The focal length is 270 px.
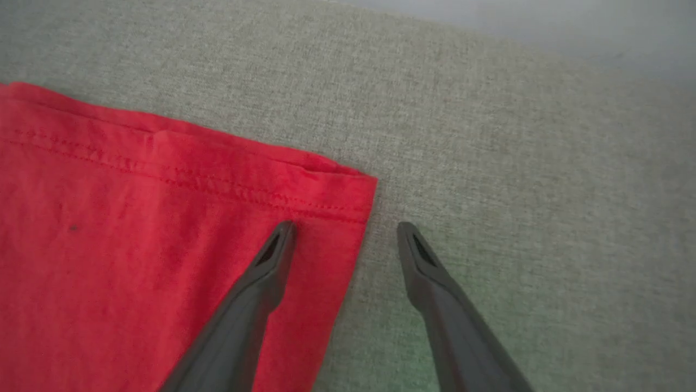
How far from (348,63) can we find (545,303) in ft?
0.513

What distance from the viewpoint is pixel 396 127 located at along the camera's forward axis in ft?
0.464

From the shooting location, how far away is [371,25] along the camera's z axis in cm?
15.9

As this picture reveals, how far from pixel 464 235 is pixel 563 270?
5.1 centimetres

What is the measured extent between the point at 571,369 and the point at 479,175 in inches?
3.74

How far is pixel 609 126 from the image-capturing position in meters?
0.151

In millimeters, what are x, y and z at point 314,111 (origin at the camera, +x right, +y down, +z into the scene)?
(-16, -44, 142)

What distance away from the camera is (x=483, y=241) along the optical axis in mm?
126

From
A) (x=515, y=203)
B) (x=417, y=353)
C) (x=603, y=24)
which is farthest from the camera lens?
(x=603, y=24)

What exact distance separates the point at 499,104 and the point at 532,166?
0.039 metres

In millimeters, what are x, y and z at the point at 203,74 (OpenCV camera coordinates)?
(-77, -66, 146)

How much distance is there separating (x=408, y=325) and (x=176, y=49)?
0.189 m

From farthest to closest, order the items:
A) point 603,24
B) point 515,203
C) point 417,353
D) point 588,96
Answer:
1. point 603,24
2. point 588,96
3. point 515,203
4. point 417,353

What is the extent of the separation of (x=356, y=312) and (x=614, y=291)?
12.6cm

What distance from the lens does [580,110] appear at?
0.153 m

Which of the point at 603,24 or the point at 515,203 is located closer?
the point at 515,203

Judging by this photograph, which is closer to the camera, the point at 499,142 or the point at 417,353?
the point at 417,353

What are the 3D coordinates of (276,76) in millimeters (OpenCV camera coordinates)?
(-38, -65, 147)

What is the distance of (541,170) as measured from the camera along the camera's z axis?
14.0cm

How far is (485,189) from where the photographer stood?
0.439 ft

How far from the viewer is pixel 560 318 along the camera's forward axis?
0.118m

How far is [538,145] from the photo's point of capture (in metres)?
0.144

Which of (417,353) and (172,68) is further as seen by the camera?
(172,68)
